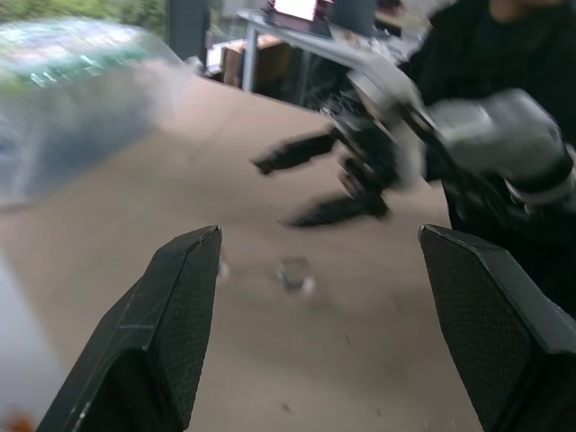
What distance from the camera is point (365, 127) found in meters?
0.29

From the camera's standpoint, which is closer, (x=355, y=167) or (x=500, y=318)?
(x=500, y=318)

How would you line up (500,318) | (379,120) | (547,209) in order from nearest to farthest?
(500,318)
(379,120)
(547,209)

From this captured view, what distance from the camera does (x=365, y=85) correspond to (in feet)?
0.87

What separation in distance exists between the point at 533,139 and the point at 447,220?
213 mm

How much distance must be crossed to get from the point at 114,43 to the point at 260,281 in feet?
1.16

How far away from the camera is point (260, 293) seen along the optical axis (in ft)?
1.10

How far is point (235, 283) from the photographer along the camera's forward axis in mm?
339

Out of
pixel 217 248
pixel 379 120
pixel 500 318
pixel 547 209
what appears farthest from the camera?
pixel 547 209

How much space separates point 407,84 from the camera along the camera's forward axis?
26.5 cm

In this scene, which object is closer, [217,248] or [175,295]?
[175,295]

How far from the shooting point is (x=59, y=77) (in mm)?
380

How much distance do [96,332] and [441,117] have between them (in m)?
0.30

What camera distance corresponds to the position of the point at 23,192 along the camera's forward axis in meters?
0.38

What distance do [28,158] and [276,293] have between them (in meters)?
0.30

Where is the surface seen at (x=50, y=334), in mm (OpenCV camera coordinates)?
(-178, 88, 262)

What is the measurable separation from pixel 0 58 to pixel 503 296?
458 millimetres

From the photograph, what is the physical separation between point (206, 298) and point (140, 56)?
492 millimetres

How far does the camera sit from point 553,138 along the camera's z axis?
0.980ft

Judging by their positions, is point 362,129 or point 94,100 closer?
point 362,129

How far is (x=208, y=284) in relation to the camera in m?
0.09

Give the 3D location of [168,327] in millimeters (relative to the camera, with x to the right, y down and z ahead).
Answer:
(-21, 19, 63)

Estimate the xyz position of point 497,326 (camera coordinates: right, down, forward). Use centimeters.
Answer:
(3.9, 2.0, 6.6)
